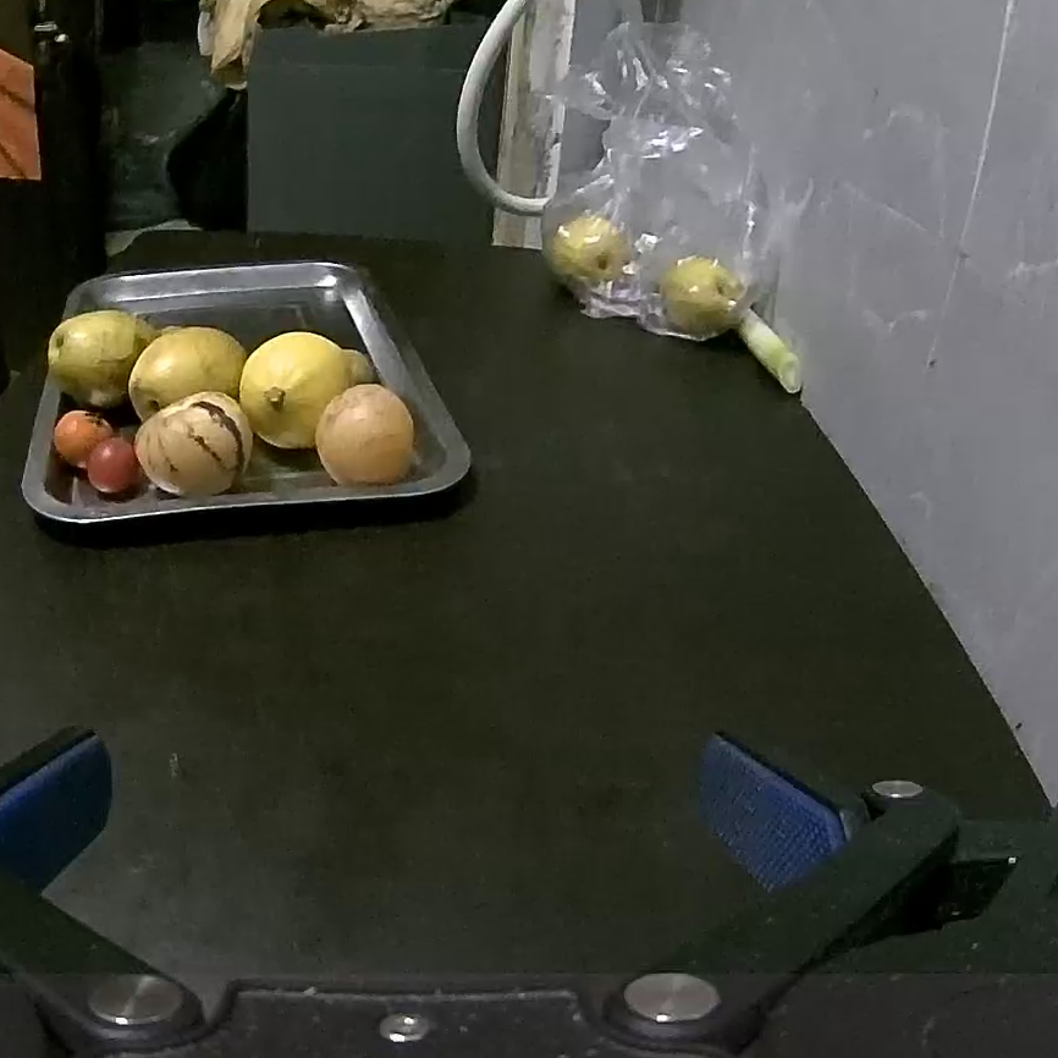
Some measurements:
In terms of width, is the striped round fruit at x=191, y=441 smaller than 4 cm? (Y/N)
N
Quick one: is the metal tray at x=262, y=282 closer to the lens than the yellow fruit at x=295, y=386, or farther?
Farther
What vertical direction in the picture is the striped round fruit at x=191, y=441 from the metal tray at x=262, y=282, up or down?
Down
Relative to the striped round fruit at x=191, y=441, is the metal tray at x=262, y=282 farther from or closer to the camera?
Farther
